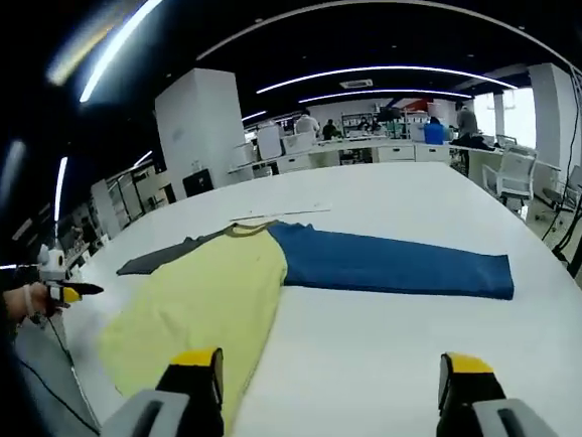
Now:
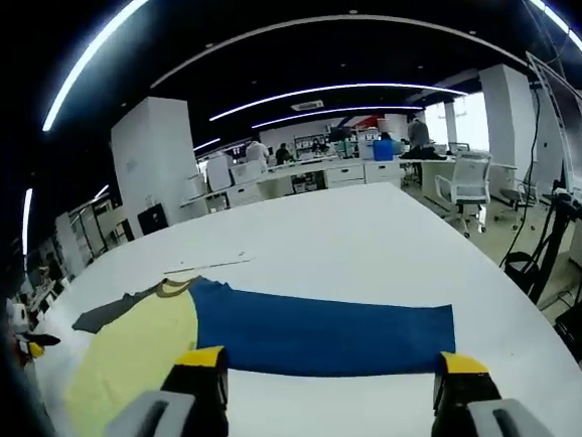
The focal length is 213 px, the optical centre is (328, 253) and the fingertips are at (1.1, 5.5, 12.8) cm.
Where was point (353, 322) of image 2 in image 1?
[430, 258]
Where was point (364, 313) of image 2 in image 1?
[436, 253]
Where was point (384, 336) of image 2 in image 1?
[456, 270]
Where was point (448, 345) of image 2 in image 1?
[506, 284]
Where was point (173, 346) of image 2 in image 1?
[256, 275]
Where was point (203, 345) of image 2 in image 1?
[294, 271]
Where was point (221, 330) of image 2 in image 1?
[310, 260]
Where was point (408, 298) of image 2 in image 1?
[471, 248]
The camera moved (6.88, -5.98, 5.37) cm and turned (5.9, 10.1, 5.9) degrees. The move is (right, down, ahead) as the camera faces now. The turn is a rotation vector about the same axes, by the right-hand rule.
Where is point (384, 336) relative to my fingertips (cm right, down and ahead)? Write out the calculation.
Same point in image 1: (456, 270)
Lens distortion: too large to triangulate
Depth by eye ≈ 22.2 cm
Right of the camera ≈ 6.3 cm
Down from the camera ≈ 9.4 cm
Offset = (right, down, depth) - fingertips = (6.3, 9.4, 22.2) - (1.1, 5.5, 12.8) = (5.2, 3.9, 9.4) cm
If I closed now, would that point be between the fingertips? no
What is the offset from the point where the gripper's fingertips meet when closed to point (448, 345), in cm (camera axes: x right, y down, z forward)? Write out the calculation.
Same point in image 1: (506, 284)
Lens distortion: too large to triangulate
Depth by eye ≈ 18.9 cm
Right of the camera ≈ 13.1 cm
Down from the camera ≈ 9.9 cm
Offset = (right, down, depth) - fingertips = (13.1, 9.9, 18.9) - (1.1, 5.5, 12.8) = (12.0, 4.4, 6.1) cm
If I closed now, would that point be between the fingertips? no
